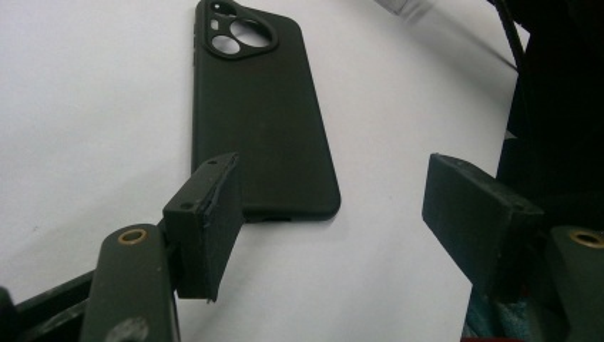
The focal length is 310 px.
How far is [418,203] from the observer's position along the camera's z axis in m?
0.204

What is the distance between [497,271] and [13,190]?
0.173 metres

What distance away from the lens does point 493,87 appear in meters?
0.331

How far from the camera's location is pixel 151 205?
141 millimetres

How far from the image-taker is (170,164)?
0.507ft

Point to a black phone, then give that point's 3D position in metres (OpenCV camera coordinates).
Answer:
[264,113], at (-0.022, -0.034, 0.180)

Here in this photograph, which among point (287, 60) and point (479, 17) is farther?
point (479, 17)

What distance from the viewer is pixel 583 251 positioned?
0.061m

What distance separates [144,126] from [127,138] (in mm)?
11

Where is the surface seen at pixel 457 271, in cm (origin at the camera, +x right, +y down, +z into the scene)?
(9.5, 6.1, 18.8)

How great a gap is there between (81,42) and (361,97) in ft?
0.598

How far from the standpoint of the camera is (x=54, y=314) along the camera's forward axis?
0.058 metres

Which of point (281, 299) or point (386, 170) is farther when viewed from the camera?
point (386, 170)

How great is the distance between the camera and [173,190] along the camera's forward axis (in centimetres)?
14.8

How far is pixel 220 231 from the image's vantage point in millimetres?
81

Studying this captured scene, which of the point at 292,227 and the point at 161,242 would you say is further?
the point at 292,227

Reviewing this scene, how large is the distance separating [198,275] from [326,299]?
0.093 m

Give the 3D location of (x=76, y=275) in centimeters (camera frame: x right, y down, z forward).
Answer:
(-8.7, 4.0, 11.8)
